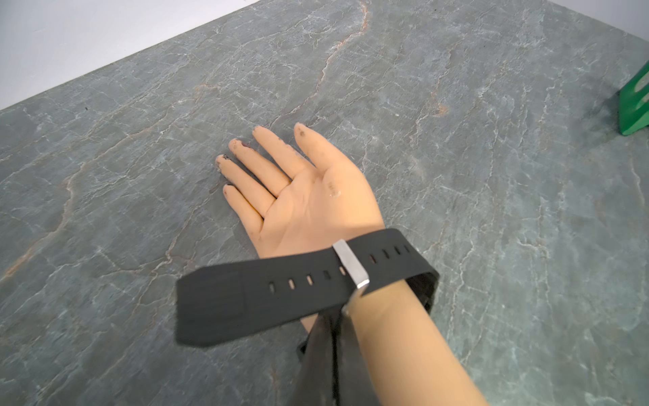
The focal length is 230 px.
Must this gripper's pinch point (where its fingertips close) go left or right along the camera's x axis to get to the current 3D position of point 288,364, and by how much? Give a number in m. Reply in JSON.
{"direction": "left", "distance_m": 0.023}

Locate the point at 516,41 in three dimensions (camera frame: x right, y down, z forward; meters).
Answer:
(0.243, -0.191, 0.292)

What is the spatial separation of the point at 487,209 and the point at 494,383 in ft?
0.368

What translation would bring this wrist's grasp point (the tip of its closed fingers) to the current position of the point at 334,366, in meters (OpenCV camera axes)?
(0.002, -0.001, -0.023)

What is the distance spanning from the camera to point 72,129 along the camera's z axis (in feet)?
0.725

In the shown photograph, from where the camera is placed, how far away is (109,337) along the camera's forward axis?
14.4cm

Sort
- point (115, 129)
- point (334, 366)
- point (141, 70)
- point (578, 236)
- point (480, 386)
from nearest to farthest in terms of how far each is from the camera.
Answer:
1. point (334, 366)
2. point (480, 386)
3. point (578, 236)
4. point (115, 129)
5. point (141, 70)

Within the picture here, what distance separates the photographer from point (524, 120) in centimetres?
22.9

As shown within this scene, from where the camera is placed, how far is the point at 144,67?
0.264m

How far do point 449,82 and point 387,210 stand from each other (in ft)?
0.569

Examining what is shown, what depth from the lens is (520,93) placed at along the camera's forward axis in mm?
247

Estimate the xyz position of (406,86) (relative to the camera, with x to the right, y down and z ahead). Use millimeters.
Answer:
(87, -117, 252)

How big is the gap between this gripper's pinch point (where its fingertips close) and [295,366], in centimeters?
6.4

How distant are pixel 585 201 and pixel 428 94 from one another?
0.529ft

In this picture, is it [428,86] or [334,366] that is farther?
[428,86]

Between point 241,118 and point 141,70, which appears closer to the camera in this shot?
point 241,118

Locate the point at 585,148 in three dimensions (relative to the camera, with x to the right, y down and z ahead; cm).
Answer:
(24.4, -4.5, 21.4)

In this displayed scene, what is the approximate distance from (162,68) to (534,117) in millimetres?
408

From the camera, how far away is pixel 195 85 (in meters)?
0.251

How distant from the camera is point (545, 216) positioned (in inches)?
7.20

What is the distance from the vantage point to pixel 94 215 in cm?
18.1

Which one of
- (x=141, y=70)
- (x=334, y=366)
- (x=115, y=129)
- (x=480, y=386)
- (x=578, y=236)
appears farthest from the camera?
(x=141, y=70)

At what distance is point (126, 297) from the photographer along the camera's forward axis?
0.154m

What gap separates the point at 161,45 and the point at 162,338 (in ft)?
1.037

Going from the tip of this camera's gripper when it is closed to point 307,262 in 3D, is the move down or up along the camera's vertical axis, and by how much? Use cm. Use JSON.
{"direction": "up", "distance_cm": 2.9}

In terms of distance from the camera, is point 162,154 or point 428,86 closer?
point 162,154

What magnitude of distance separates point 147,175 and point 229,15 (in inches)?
9.93
